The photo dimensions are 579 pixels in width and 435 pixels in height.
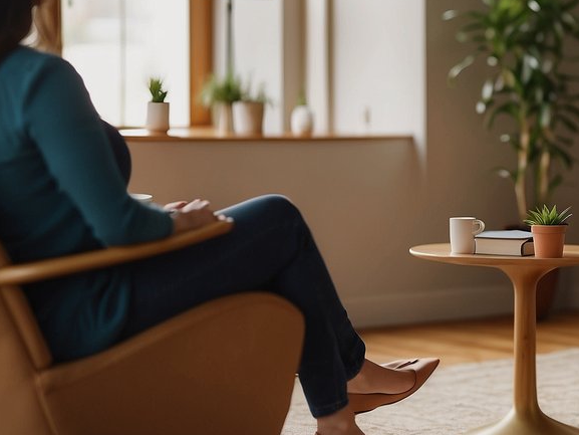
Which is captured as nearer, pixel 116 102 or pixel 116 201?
pixel 116 201

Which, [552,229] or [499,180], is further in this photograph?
[499,180]

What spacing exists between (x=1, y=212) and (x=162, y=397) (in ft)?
1.30

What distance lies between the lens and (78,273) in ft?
7.08

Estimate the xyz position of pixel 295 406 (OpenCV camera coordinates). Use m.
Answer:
(0.02, 0.52, 3.63)

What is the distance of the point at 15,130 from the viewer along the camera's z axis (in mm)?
2064

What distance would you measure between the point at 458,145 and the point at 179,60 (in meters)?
1.40

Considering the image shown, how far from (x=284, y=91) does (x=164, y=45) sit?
0.64 meters

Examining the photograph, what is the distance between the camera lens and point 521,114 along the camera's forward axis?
517cm

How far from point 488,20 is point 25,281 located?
3.40 meters

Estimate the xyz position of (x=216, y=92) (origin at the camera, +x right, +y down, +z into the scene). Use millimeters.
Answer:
(-299, -509, 5316)

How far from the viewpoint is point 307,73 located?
18.7 feet

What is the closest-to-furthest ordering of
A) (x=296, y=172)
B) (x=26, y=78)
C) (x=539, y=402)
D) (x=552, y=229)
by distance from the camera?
(x=26, y=78), (x=552, y=229), (x=539, y=402), (x=296, y=172)

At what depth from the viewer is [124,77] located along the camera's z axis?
5.79 metres

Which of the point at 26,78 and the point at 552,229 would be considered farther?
the point at 552,229

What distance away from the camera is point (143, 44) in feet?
19.2

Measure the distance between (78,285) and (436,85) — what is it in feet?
10.9

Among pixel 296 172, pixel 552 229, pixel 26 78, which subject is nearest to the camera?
pixel 26 78

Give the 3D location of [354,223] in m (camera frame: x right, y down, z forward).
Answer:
(0.26, 0.02, 5.25)

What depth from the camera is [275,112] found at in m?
5.68

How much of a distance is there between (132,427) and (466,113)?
3487 millimetres

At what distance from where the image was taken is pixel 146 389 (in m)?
2.12

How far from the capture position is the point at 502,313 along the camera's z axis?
5560 millimetres
